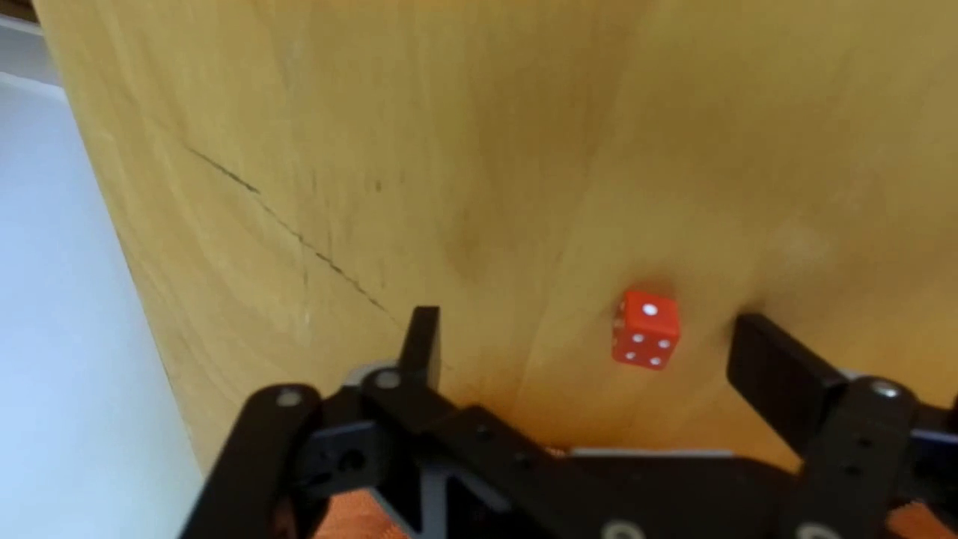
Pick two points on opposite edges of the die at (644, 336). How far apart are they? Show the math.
Physical span ~ 2.2 cm
Edge pixels: (638, 366), (654, 293)
Span in pixels = sqrt((654 - 638)**2 + (366 - 293)**2) = 75 px
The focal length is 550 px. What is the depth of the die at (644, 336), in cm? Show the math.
Distance = focal length * physical span / span in pixels = 550 * 2.2 / 75 = 16.1 cm
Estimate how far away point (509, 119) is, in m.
0.134
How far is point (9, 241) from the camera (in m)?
0.758
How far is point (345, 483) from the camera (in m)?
0.116
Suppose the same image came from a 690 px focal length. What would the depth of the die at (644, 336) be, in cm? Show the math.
Distance = focal length * physical span / span in pixels = 690 * 2.2 / 75 = 20.2 cm
